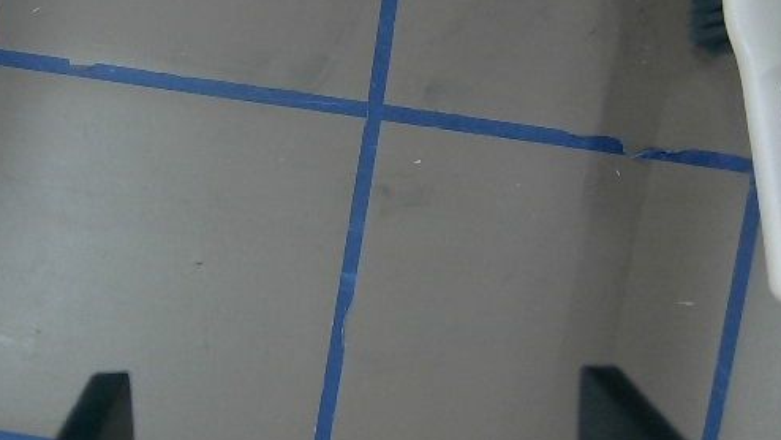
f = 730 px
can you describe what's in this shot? it's a view of a mostly empty grey surface marked off with strips of blue tape that cross each other. a smooth white object pokes in at the right edge, with a dark bristly-looking patch near the top right. two dark blurry shapes, probably the gripper's fingers, show at the bottom.
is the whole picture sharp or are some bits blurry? the middle is fairly clear, but the dark shapes along the bottom edge are blurry.
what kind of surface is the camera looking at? a flat, scuffed grey surface
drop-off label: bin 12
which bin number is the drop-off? the drop-off is bin 12.
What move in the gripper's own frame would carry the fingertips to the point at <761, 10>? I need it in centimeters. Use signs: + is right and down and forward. (23.4, -9.6, 23.7)
